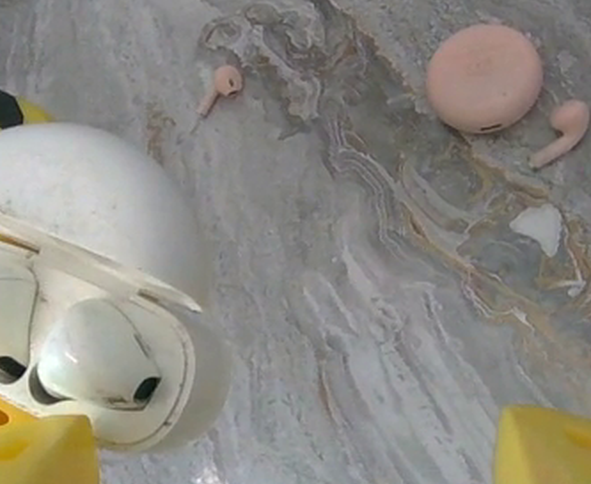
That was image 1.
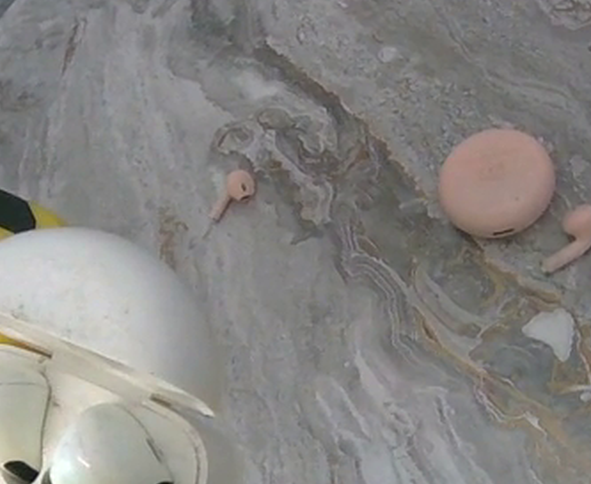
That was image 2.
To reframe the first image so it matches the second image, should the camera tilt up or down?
up
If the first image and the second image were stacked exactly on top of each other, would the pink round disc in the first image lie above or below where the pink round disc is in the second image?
above
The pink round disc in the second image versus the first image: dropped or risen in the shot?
dropped
